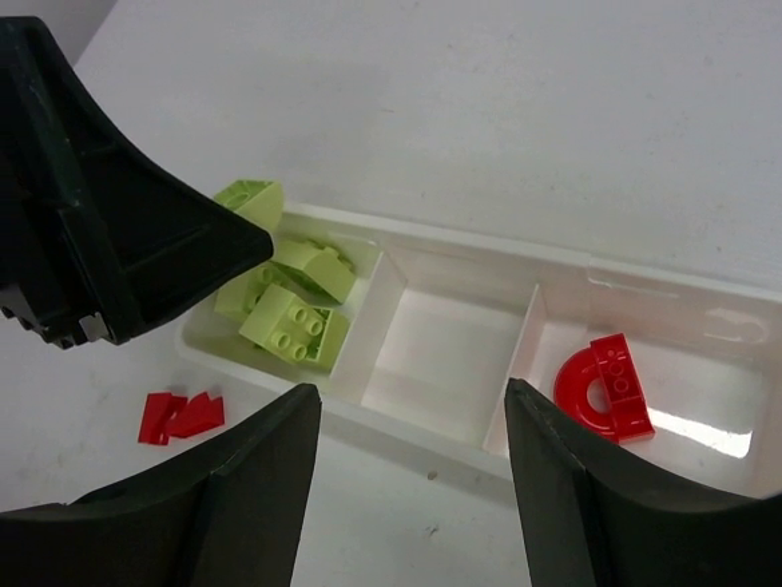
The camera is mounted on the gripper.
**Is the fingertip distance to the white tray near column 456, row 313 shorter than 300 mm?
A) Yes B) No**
A

